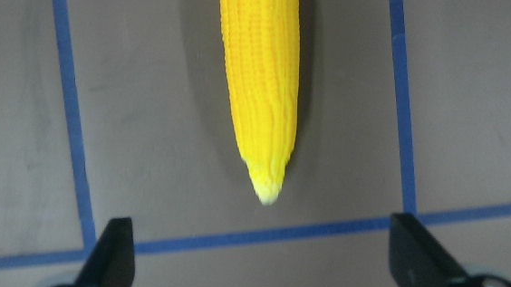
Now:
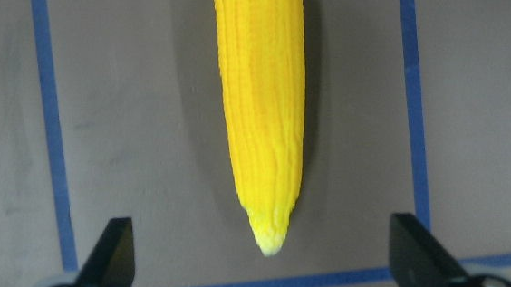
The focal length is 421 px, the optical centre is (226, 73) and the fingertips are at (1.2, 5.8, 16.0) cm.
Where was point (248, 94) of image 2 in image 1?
[248, 55]
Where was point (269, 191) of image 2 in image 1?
[267, 143]
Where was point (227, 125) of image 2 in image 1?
[229, 84]
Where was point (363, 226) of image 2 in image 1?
[353, 180]
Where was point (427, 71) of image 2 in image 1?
[412, 40]
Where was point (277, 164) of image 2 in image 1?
[274, 118]
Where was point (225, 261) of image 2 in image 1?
[227, 211]
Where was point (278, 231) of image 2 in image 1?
[275, 180]
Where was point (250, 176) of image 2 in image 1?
[249, 129]
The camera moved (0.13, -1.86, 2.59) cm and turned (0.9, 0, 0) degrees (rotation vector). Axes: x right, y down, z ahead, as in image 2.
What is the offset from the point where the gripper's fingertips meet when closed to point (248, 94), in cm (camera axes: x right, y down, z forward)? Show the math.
Match in image 1: (248, 55)
Lens distortion: small
Corrected for the turn = (248, 55) rotated by (-0.9, 0, 0) degrees = (248, 62)
Parallax in y = 62 − 94 = -32 px
Pixels from centre = 62 − 73 = -11 px
Depth = (focal length × move down − pixels from centre × move ahead) / parallax = (421 × (-1.86) − (-11) × 2.59) / (-32) = (-783.06 − (-28.49)) / (-32) = -754.57 / (-32) = 23.6 cm
Right of the camera = (x − centre x) × depth / focal length = (248 − 226) × 23.6 / 421 = 1.2 cm
Down from the camera = (y − centre y) × depth / focal length = (94 − 73) × 23.6 / 421 = 1.2 cm
Offset = (right, down, depth) − fingertips = (1.2, 1.2, 23.6) − (1.2, 5.8, 16.0) = (0.0, -4.6, 7.6) cm
Is that point where the fingertips would close? no
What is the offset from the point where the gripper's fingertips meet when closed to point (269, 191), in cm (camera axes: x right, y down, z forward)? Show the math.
Match in image 1: (267, 143)
Lens distortion: small
Corrected for the turn = (267, 143) rotated by (-0.9, 0, 0) degrees = (267, 150)
Parallax in y = 150 − 191 = -41 px
Pixels from centre = 150 − 73 = 77 px
Depth = (focal length × move down − pixels from centre × move ahead) / parallax = (421 × (-1.86) − 77 × 2.59) / (-41) = (-783.06 − 199.43) / (-41) = -982.49 / (-41) = 24.0 cm
Right of the camera = (x − centre x) × depth / focal length = (269 − 226) × 24.0 / 421 = 2.5 cm
Down from the camera = (y − centre y) × depth / focal length = (191 − 73) × 24.0 / 421 = 6.7 cm
Offset = (right, down, depth) − fingertips = (2.5, 6.7, 24.0) − (1.2, 5.8, 16.0) = (1.3, 0.9, 8.0) cm
Is that point where the fingertips would close? no
